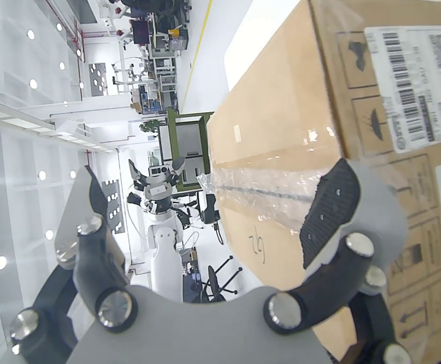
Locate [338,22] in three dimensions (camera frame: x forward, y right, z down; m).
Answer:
(0.108, 0.062, -0.084)

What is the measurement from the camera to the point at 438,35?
0.397 ft

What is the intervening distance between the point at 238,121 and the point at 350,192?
0.593 ft

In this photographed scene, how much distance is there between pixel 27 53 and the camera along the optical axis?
4.177m

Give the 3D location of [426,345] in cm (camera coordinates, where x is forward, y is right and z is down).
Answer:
(13.5, 12.5, 10.0)

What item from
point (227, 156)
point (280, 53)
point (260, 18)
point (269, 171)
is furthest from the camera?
point (260, 18)

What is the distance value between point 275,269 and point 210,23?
3285 millimetres

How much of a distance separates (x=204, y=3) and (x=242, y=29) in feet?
10.035

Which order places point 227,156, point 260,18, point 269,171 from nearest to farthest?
point 269,171 → point 227,156 → point 260,18

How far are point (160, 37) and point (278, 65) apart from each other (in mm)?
4775

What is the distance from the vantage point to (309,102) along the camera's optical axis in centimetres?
13.2

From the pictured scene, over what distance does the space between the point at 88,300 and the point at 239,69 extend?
651 mm

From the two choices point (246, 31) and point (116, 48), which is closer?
point (246, 31)

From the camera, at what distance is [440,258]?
133 mm

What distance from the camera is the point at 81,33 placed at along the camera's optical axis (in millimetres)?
5572

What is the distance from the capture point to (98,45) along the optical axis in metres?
5.625

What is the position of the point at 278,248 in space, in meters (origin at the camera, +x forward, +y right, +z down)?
(0.217, 0.053, 0.061)

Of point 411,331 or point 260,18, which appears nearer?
point 411,331

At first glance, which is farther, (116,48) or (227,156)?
(116,48)

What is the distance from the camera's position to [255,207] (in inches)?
9.92

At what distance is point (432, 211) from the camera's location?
0.129 m

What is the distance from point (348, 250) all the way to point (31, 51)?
664.9cm

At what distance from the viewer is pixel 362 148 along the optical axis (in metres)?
0.118
